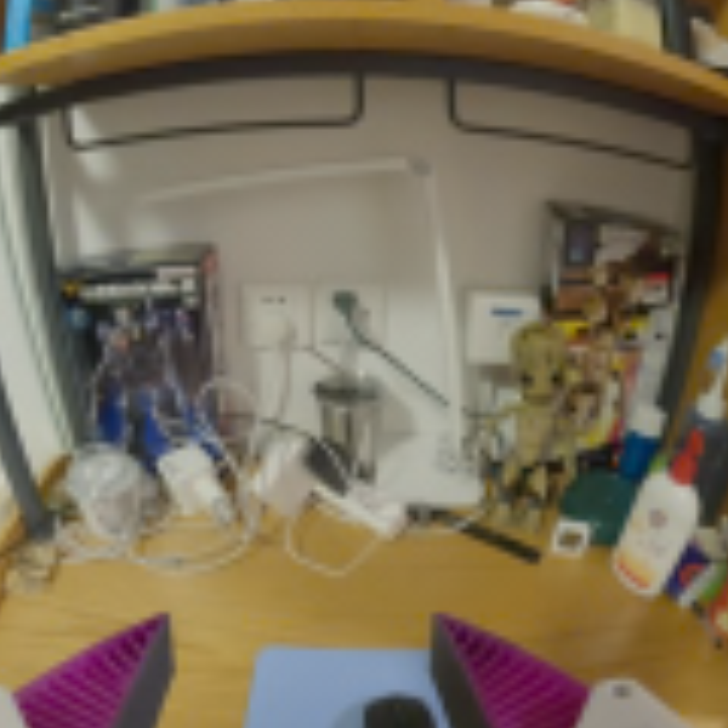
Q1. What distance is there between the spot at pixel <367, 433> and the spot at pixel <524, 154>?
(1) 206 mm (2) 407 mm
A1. 2

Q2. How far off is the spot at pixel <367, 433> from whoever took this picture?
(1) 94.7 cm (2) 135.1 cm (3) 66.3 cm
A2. 3

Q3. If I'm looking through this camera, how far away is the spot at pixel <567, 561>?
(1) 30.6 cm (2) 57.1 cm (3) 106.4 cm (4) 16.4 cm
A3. 2

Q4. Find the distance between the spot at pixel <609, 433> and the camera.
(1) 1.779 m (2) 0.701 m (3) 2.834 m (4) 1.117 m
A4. 2

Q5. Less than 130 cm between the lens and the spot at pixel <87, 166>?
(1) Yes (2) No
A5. 1

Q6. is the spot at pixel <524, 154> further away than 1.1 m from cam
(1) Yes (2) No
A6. 2

